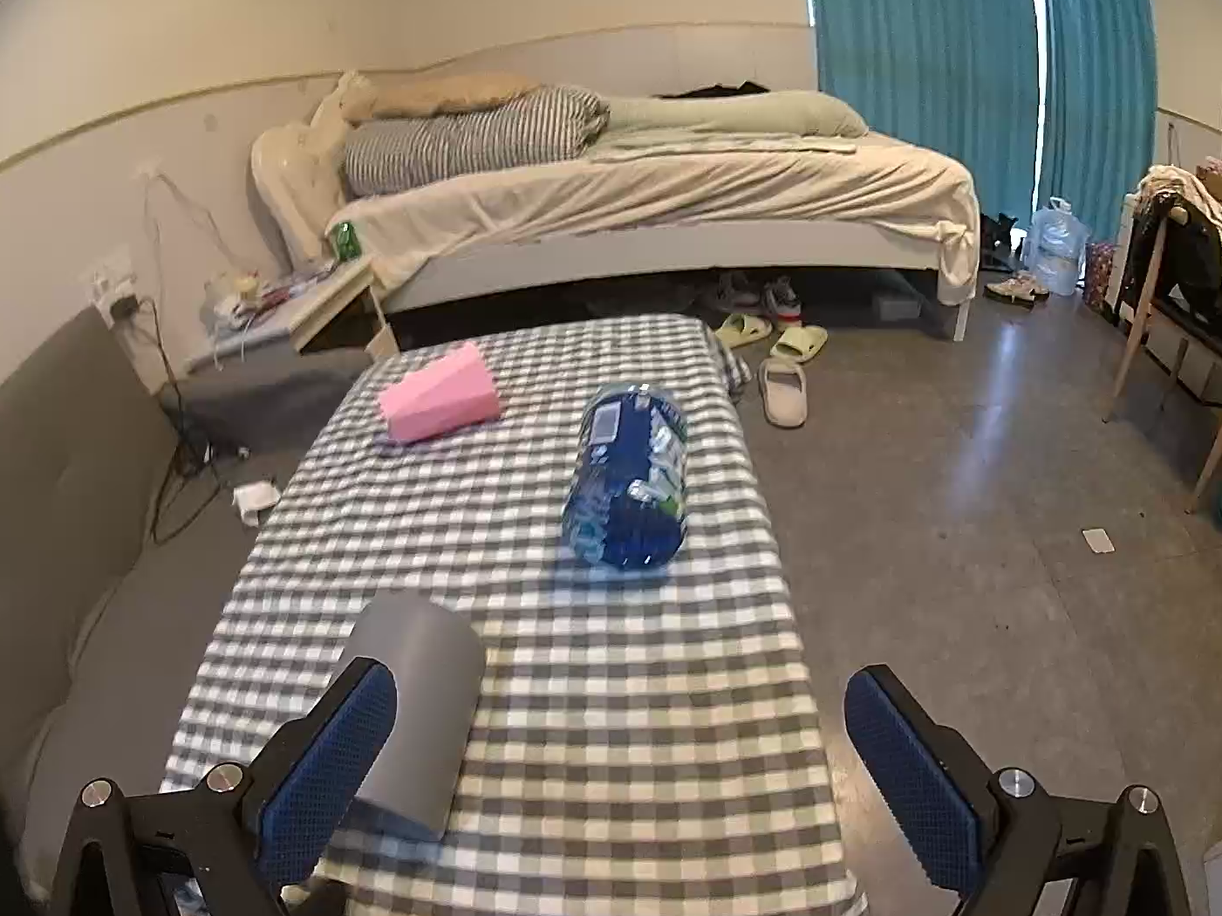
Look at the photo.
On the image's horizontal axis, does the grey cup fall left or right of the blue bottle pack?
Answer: Left.
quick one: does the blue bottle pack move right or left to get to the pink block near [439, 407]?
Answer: Left.
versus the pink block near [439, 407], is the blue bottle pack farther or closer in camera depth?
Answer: Closer.
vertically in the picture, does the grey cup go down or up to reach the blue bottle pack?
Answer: Up.
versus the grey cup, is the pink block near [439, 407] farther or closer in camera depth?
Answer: Farther.
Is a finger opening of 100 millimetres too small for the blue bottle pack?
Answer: No.
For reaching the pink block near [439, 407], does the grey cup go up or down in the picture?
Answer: Up.
